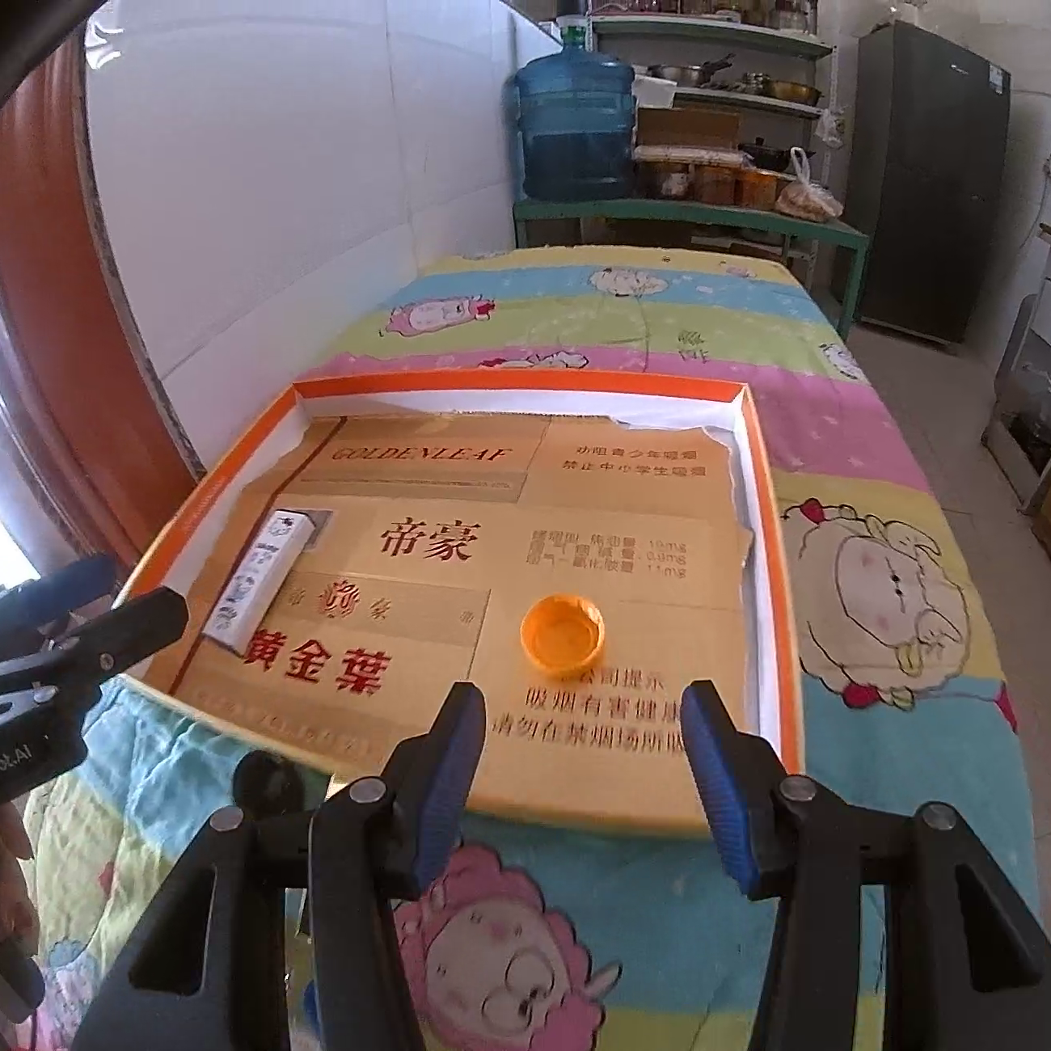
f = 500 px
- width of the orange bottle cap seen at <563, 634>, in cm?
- roughly 3.1 cm
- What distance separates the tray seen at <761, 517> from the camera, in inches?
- I'd say 8.0 in.
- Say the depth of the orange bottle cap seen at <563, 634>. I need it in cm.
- Approximately 18.5 cm.
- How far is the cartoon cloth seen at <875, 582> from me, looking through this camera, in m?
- Estimated at 0.207 m.
